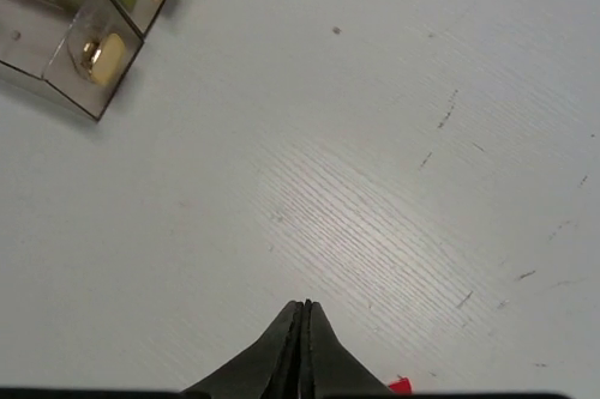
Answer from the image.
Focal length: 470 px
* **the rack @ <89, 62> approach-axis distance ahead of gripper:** 24.2 centimetres
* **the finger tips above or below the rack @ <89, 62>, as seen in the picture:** Below
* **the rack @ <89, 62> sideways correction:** Left by 16.5 centimetres
